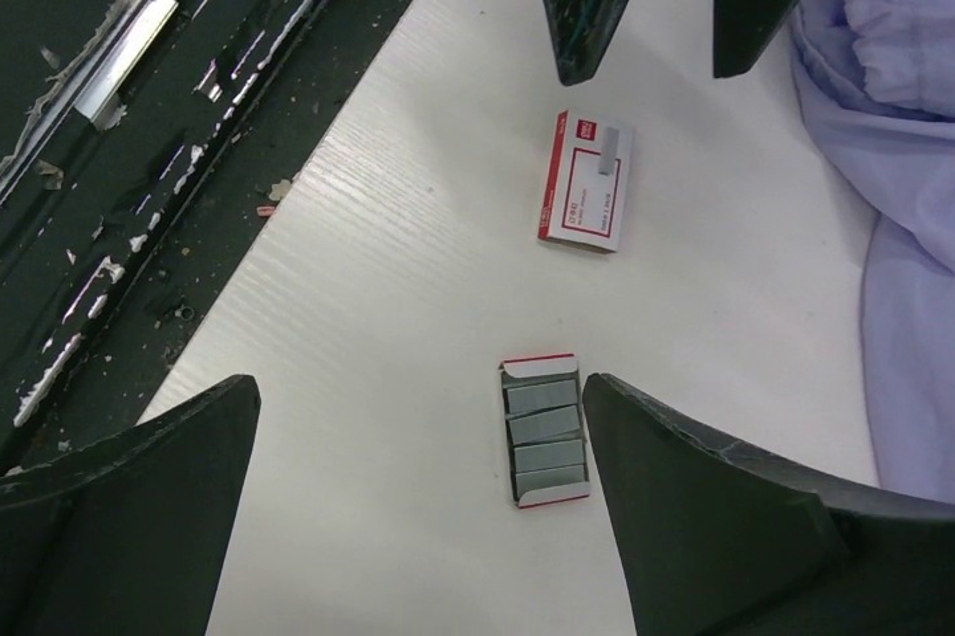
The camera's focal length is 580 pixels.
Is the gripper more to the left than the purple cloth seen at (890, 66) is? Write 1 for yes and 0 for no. 1
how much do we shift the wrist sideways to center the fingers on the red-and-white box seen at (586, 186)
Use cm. Right 8 centimeters
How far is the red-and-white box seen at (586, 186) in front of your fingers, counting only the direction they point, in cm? About 16 centimeters
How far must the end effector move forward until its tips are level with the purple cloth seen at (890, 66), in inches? About 7 inches
